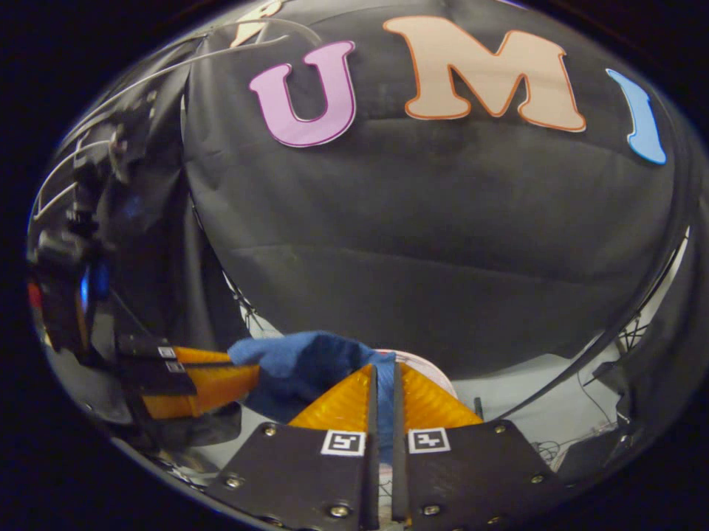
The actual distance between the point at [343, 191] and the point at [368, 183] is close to 61 mm.
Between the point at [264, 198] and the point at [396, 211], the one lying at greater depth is the point at [264, 198].
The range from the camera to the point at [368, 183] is 449 mm.
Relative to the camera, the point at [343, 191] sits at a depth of 481 mm.
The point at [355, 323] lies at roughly 728 mm from the camera.
